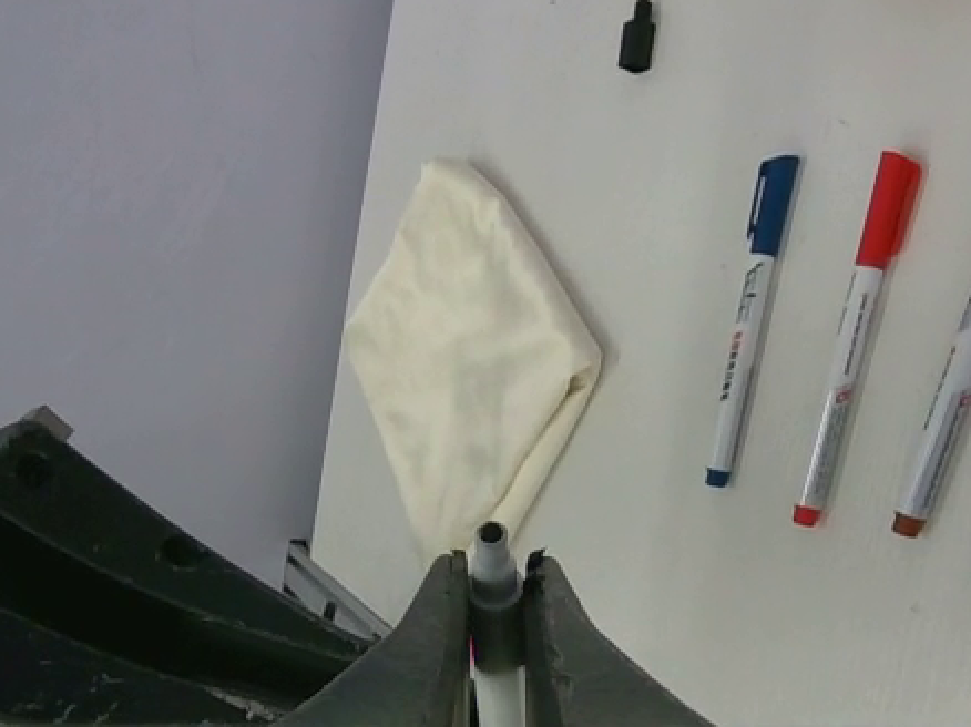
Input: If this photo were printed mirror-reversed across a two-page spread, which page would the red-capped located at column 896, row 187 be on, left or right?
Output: left
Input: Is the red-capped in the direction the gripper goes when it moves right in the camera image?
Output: yes
